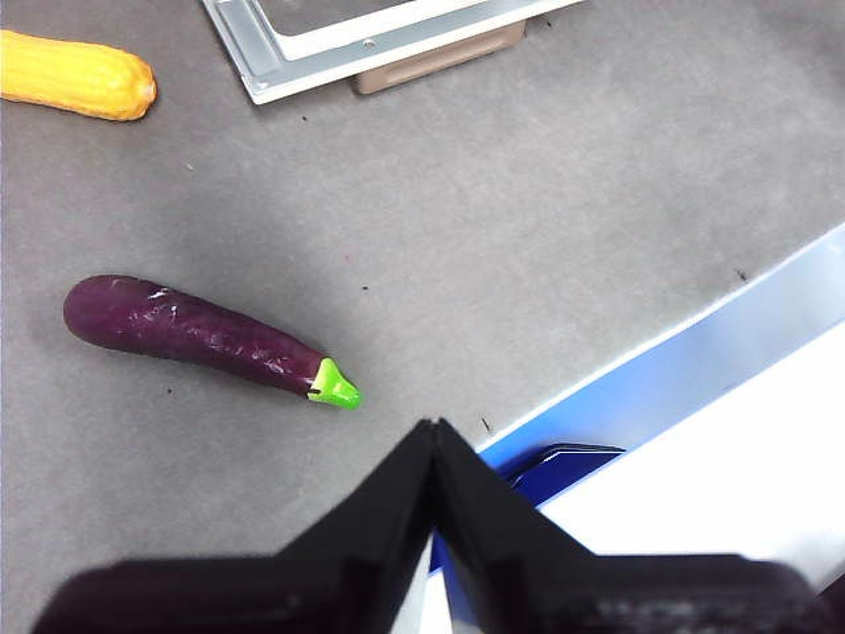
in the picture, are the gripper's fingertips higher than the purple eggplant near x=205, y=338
No.
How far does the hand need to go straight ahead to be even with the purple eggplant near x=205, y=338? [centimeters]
In the gripper's forward direction, the gap from the tips to the purple eggplant near x=205, y=338 measures 19cm.
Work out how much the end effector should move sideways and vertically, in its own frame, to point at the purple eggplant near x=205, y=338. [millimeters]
The sideways and vertical offset from the gripper's axis to the purple eggplant near x=205, y=338 is 122mm left and 52mm down.
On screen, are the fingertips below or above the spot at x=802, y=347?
The fingertips appear below the spot at x=802, y=347 in the camera image.
